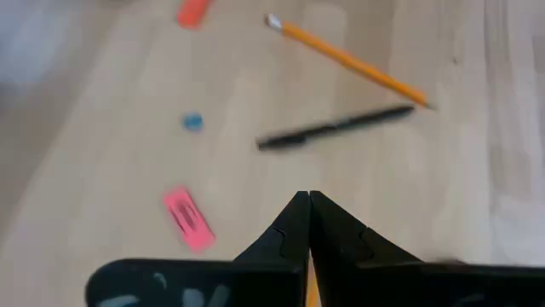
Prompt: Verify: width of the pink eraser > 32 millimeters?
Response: No.

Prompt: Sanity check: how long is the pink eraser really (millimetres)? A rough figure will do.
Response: About 54 millimeters.

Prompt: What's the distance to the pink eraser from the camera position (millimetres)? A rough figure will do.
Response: About 213 millimeters.

